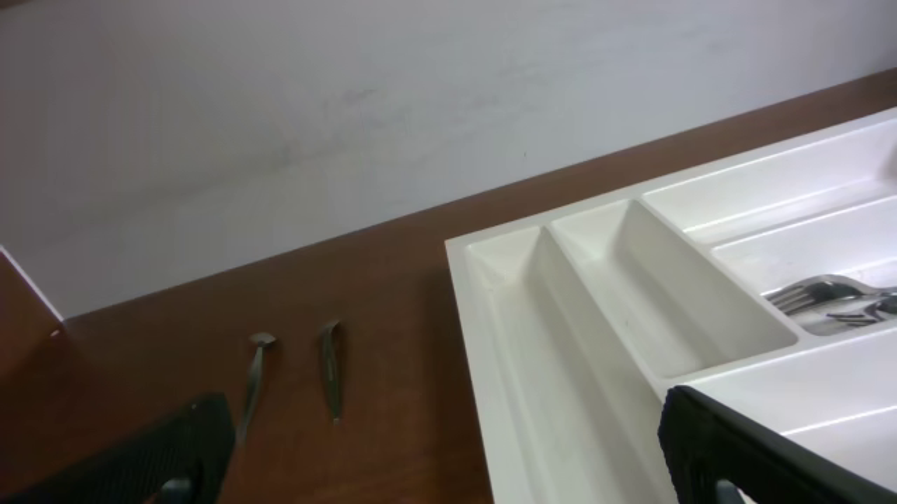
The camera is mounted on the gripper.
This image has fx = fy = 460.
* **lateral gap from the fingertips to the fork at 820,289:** Right 25.7 centimetres.
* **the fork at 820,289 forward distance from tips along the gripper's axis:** 20.0 centimetres.
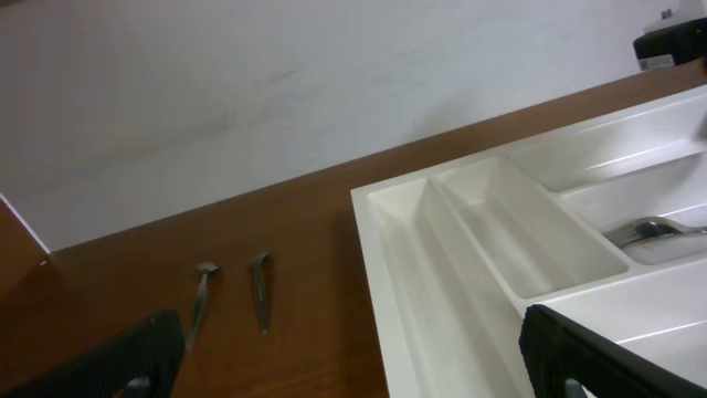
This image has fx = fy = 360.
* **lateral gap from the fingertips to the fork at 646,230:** Right 25.6 centimetres.
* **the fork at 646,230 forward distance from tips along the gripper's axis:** 19.7 centimetres.
